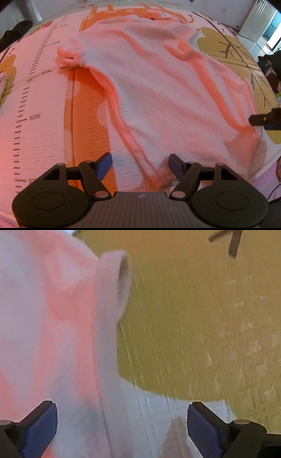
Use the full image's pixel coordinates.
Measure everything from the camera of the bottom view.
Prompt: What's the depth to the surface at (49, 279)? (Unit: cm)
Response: approx. 22.3 cm

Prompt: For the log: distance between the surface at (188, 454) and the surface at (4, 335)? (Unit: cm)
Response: approx. 15.0 cm

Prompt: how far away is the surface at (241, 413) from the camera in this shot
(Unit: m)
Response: approx. 0.183 m

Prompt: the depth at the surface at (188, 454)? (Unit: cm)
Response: approx. 18.0 cm

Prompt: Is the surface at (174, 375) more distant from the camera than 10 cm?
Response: yes

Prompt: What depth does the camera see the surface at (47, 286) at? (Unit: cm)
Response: approx. 22.1 cm

